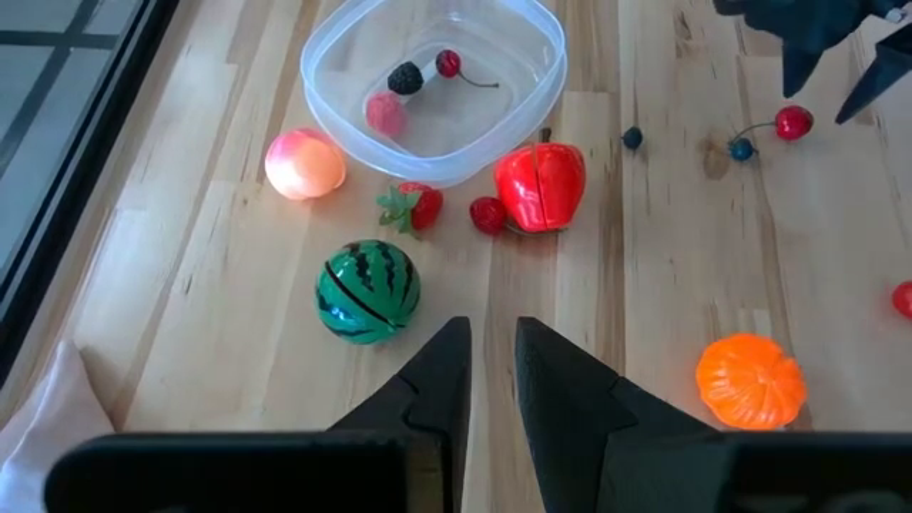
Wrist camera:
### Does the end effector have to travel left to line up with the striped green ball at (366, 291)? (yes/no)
yes

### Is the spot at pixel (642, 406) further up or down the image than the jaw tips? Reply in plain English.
In the image, the spot at pixel (642, 406) appears further down.

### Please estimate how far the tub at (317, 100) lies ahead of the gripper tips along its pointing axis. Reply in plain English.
Measured along the approach axis, the fingertips are short of the tub by 29.3 centimetres.

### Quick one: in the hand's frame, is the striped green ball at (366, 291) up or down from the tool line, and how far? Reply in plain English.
The gripper's vertical error to the striped green ball at (366, 291), expressed in its own frame, is 4.6 centimetres down.

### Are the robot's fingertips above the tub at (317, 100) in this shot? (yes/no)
No.

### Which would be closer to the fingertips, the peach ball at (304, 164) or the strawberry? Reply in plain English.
Of the peach ball at (304, 164) and the strawberry, the fingers are closer to the strawberry.

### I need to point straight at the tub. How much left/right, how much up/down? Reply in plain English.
In the wrist camera view, aligning the jaws with the tub takes a move of 12.5 centimetres to the left and 5.1 centimetres up.

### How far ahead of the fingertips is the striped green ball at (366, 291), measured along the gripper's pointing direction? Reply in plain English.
The gripper's remaining advance to be level with the striped green ball at (366, 291) is 13.3 centimetres.

